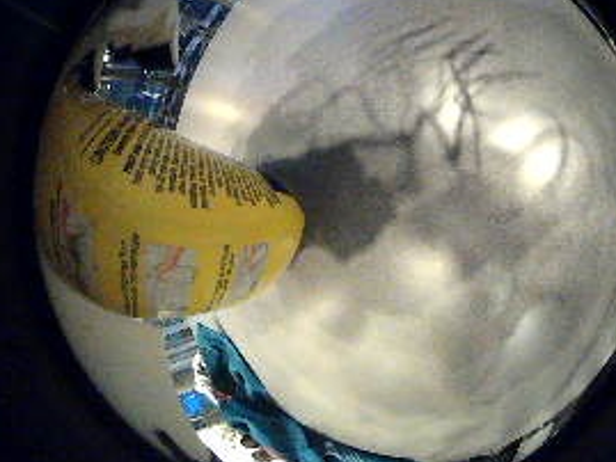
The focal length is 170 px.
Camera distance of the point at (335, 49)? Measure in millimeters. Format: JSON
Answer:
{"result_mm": 63}
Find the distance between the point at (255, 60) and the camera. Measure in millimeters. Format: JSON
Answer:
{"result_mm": 112}
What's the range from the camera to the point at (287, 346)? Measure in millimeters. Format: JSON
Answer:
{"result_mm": 134}
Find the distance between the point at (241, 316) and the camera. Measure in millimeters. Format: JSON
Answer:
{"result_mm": 181}
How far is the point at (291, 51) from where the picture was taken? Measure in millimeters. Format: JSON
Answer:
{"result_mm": 83}
